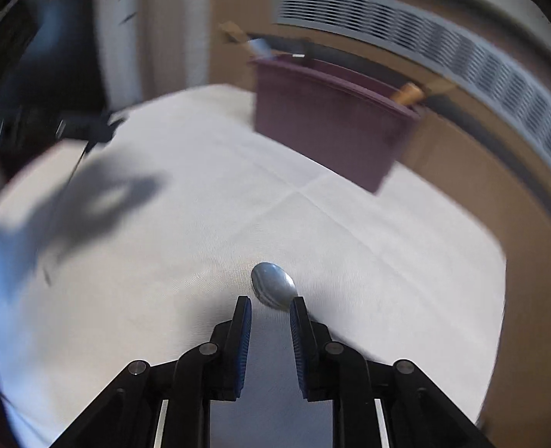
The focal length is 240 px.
pixel 384,374 depth value = 6.4 centimetres
pixel 324,63 depth value = 25.1 centimetres
pixel 83,322 depth value = 10.9 centimetres
pixel 228,163 depth value = 23.3 centimetres
